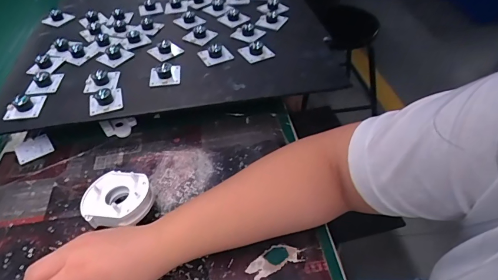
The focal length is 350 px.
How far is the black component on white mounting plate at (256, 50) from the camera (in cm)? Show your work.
Edge pixels: (237, 50), (275, 55)
Physical size: about 5.8 cm
Size in pixels = sqrt((275 - 237)^2 + (55 - 50)^2) = 38 px
Distance = focal length * physical size / size in pixels = 350 * 5.8 / 38 = 53.4 cm
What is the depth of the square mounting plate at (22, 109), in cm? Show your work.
Edge pixels: (2, 119), (46, 96)
Physical size: about 6.6 cm
Size in pixels = sqrt((46 - 2)^2 + (119 - 96)^2) = 50 px
Distance = focal length * physical size / size in pixels = 350 * 6.6 / 50 = 46.2 cm
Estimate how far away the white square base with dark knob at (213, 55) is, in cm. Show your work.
Edge pixels: (197, 52), (234, 58)
Physical size: about 5.6 cm
Size in pixels = sqrt((234 - 197)^2 + (58 - 52)^2) = 37 px
Distance = focal length * physical size / size in pixels = 350 * 5.6 / 37 = 53.0 cm
